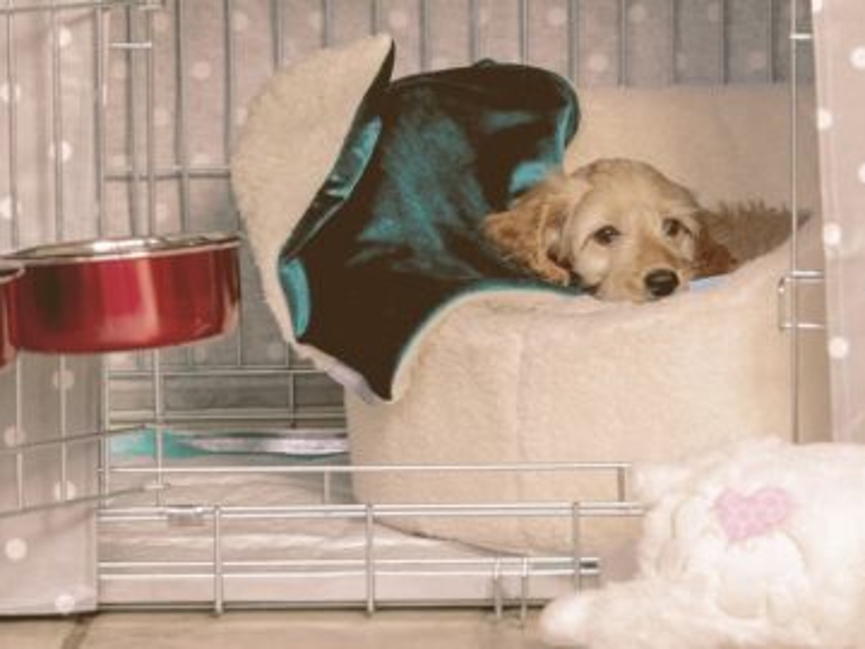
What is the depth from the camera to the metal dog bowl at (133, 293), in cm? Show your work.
Edges: (13, 301), (240, 287)
True size parallel to the image plane ≈ 20.5 cm
Size in pixels = sqrt((240 - 13)^2 + (301 - 287)^2) = 227 px
Focal length ≈ 2310 px
Depth = focal length * true size / size in pixels = 2310 * 20.5 / 227 = 208.6 cm
